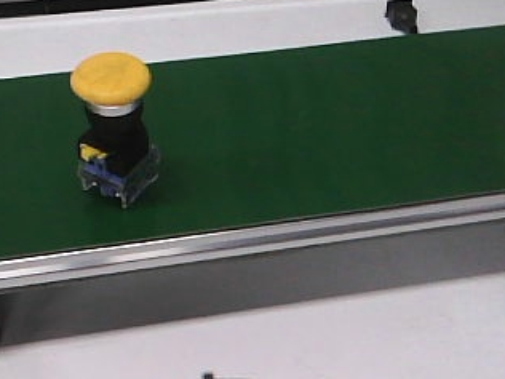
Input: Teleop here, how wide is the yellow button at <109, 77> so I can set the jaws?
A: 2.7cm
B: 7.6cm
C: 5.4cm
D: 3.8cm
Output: D
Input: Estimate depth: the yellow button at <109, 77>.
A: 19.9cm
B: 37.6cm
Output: B
